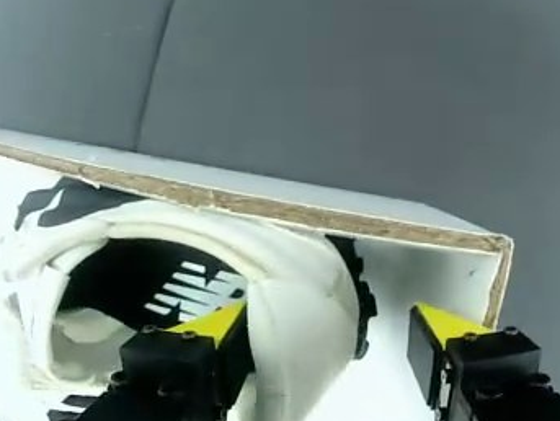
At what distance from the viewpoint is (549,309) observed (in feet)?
0.563

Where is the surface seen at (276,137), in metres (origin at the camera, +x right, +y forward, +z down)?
(-0.002, 0.188, -0.040)

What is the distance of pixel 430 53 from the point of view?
0.552ft

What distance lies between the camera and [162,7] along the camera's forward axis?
0.629ft

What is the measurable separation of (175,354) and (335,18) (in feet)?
0.604

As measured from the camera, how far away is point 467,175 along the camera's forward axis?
6.81 inches

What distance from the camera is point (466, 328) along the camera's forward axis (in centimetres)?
8.4

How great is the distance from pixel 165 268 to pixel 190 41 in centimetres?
13.4

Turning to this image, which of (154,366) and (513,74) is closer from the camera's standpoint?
(154,366)

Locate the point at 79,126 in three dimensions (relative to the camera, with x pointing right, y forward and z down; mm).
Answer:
(-145, 210, -54)

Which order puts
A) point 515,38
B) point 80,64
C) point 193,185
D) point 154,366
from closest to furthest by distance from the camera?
point 154,366 < point 193,185 < point 515,38 < point 80,64

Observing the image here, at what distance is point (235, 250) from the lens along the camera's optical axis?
0.340 ft

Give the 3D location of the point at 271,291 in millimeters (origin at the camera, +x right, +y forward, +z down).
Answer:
(-3, 96, 23)

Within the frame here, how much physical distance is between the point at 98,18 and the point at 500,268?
0.279m

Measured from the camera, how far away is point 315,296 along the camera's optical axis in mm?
102

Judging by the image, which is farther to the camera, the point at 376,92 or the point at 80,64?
the point at 80,64

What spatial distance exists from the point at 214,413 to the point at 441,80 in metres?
0.190

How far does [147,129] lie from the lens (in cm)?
20.1

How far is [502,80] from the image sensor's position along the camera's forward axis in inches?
6.39

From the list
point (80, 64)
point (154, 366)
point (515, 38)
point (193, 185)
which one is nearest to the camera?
point (154, 366)

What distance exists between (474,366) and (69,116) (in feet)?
0.876

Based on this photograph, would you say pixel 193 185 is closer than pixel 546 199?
Yes

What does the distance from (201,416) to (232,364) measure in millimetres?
22
